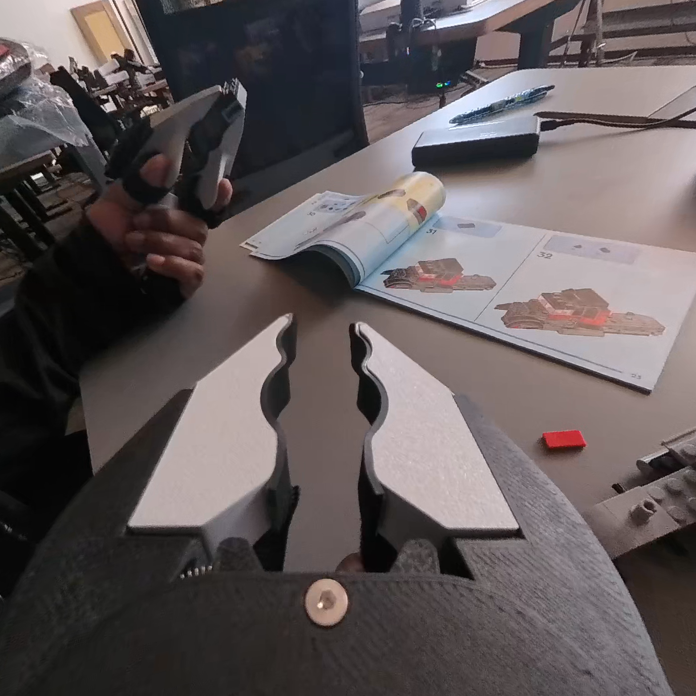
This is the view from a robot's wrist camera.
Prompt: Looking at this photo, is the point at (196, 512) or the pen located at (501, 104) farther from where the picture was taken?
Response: pen located at (501, 104)

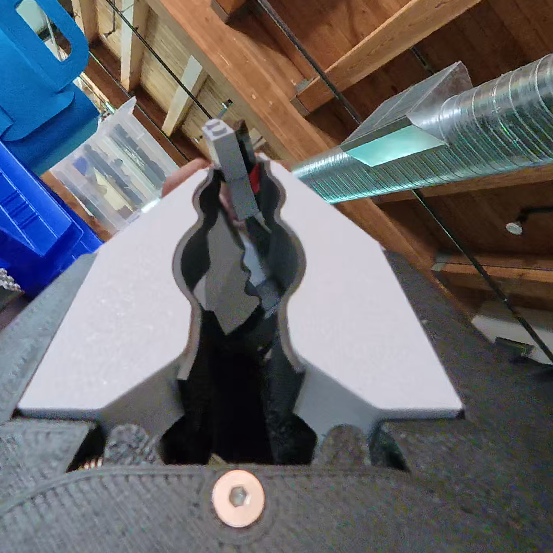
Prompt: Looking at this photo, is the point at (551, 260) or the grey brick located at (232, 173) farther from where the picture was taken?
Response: point at (551, 260)

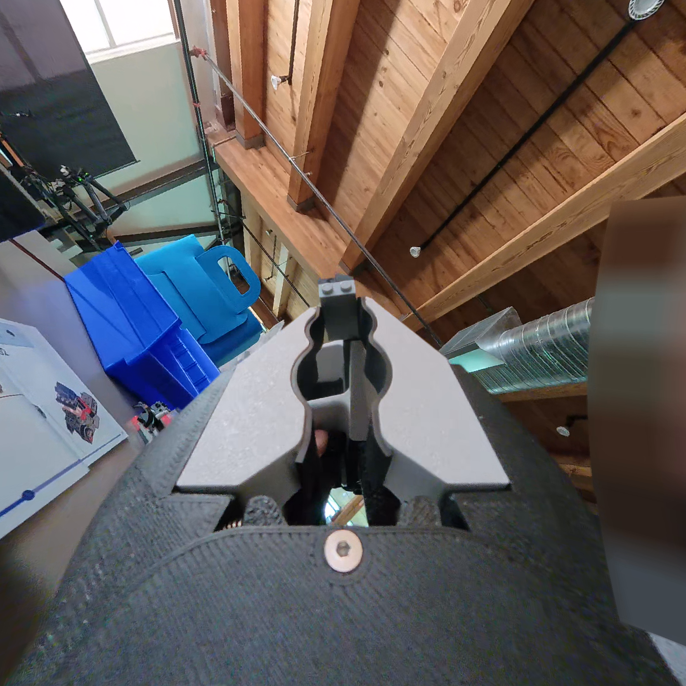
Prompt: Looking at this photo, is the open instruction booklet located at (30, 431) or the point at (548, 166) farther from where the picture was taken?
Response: point at (548, 166)

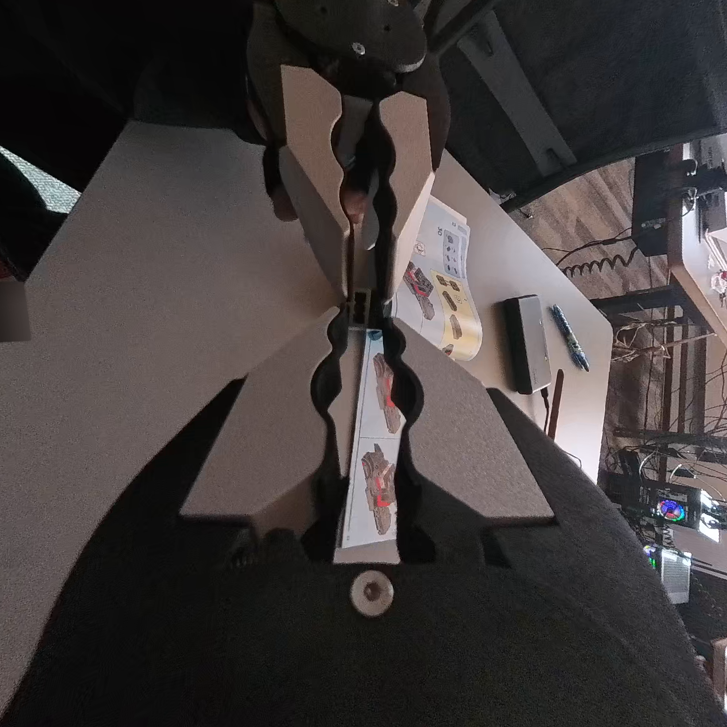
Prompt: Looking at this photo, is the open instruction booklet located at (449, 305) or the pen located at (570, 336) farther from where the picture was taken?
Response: pen

